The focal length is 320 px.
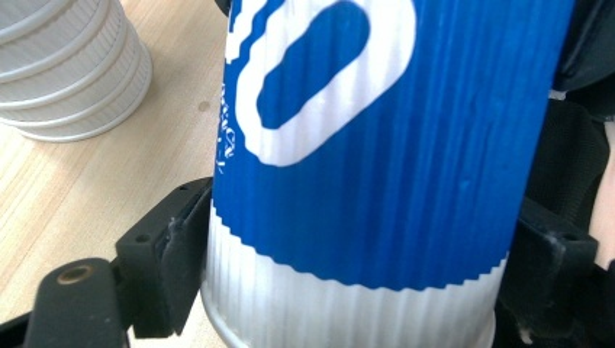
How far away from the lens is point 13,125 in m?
0.142

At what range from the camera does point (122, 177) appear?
0.152 meters

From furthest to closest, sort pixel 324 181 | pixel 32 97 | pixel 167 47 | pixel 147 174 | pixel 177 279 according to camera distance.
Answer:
pixel 167 47 → pixel 147 174 → pixel 32 97 → pixel 177 279 → pixel 324 181

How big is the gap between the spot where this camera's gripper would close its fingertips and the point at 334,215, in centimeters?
6.4

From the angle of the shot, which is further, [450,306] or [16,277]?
[16,277]

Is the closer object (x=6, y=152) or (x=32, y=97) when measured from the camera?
(x=32, y=97)

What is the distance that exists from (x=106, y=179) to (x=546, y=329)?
0.568 ft

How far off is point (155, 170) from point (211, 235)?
10.3 cm

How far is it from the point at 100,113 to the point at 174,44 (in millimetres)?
61

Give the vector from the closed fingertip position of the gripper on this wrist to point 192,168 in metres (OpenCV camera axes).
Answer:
(-0.067, -0.010, 0.042)

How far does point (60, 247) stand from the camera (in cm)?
13.9

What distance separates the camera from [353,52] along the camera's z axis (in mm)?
43

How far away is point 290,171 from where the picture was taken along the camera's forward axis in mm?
49

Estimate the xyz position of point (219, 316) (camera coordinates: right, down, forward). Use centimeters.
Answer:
(-1.9, 3.0, 6.6)

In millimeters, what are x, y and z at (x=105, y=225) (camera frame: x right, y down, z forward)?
(-93, 24, 144)

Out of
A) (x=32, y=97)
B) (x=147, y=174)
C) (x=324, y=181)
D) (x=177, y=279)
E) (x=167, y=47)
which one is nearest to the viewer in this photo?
(x=324, y=181)

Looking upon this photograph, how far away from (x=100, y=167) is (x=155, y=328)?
0.117 metres

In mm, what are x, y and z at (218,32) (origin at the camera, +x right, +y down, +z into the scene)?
(-54, -85, 188)

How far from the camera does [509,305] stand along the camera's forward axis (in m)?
0.073

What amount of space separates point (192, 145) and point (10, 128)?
0.092m

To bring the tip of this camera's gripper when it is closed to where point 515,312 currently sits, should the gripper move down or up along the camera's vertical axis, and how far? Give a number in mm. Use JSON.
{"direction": "down", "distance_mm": 24}

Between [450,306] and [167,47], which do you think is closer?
[450,306]

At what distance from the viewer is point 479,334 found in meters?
0.063

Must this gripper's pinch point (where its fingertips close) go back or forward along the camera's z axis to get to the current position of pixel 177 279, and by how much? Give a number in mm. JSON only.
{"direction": "back", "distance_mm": 44}

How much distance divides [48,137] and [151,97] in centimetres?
5.1

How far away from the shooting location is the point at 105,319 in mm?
49

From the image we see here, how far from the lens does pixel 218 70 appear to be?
17.8cm
